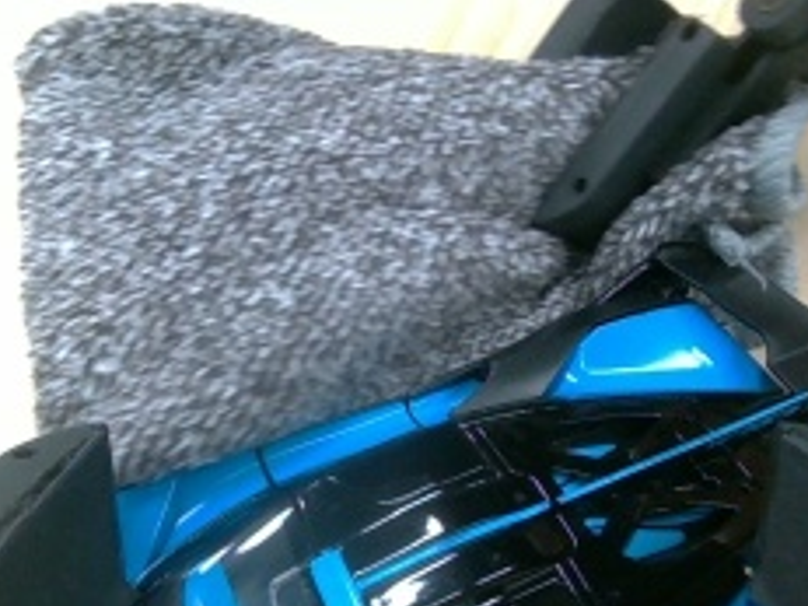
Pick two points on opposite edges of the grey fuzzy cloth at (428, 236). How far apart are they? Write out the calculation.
Real size ≈ 12.1 cm
Endpoints: (27, 247), (785, 228)
Size in pixels = √((785 − 27)² + (247 − 228)²) = 758 px
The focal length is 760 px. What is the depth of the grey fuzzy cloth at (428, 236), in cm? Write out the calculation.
Distance = focal length × real size ÷ size in pixels = 760 × 12.1 ÷ 758 = 12.1 cm
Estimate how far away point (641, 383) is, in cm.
11.5
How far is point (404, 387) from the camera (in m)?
0.117
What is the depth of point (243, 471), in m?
0.107
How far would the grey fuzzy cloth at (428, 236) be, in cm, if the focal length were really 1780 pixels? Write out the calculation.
Distance = focal length × real size ÷ size in pixels = 1780 × 12.1 ÷ 758 = 28.4 cm
